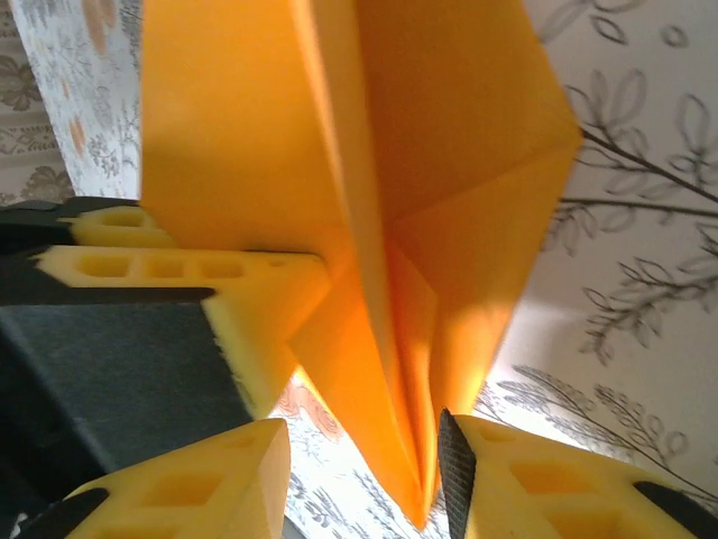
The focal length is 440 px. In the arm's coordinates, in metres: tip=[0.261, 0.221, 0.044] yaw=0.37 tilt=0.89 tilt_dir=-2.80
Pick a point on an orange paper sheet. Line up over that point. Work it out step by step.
Orange paper sheet: at (389, 139)
Going straight down, the gripper lands at: (445, 386)
Gap right in the image ≈ -0.018 m
Gap up in the image ≈ 0.057 m
Image right, in the arm's axes = (cos(yaw), sin(yaw)) = (cos(0.37), sin(0.37)) = (0.932, 0.362)
Image up, in the arm's axes = (-sin(yaw), cos(yaw)) = (-0.362, 0.932)
Move = gap right × image right + gap up × image up = -0.018 × (0.932, 0.362) + 0.057 × (-0.362, 0.932) = (-0.037, 0.047) m
Goal = tip + move = (0.261, 0.221) + (-0.037, 0.047) = (0.224, 0.268) m
Distance to move = √((-0.037)² + 0.047²) = 0.060 m
Lined up to begin with (within 0.02 m)? 0.060 ≥ 0.02, so no
